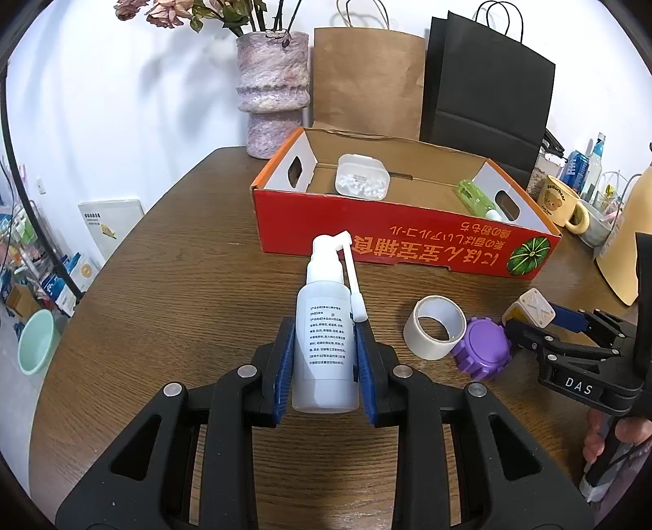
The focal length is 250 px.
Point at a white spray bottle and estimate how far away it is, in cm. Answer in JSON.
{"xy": [324, 378], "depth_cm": 8.8}
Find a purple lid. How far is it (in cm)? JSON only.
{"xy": [481, 354], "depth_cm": 14.7}
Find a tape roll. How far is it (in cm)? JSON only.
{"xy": [435, 306], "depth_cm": 18.2}
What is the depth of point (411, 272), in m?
0.23
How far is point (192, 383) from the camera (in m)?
0.14
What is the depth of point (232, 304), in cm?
19.5
